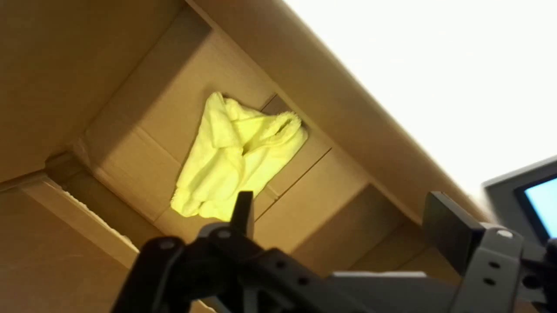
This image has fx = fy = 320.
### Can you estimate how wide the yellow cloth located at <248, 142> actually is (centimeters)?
12.0 cm wide.

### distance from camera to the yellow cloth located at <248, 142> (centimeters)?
42.6 cm or so.

